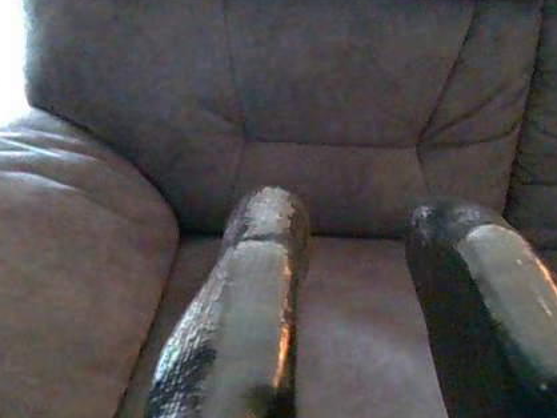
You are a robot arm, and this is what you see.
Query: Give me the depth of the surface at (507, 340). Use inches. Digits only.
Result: 2.4
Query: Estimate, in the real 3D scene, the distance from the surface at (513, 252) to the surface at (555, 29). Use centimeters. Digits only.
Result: 69.2
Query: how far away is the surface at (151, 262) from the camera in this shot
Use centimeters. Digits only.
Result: 58.4
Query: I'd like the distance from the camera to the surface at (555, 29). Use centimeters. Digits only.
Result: 64.6
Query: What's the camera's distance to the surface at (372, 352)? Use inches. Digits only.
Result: 20.1
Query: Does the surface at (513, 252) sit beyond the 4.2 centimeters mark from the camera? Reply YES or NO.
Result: YES.
